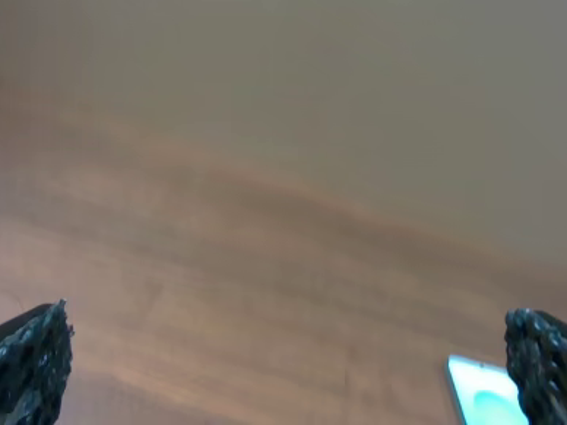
Operator: Along the direction of approach, how far does the phone lie ahead of the tips? Use centimeters.
Robot: 20.6 cm.
Operator: What left/right and up/down correction puts the phone dead ahead of the jaws? Use centimeters.
Robot: 15.8 cm right, then 27.6 cm down.
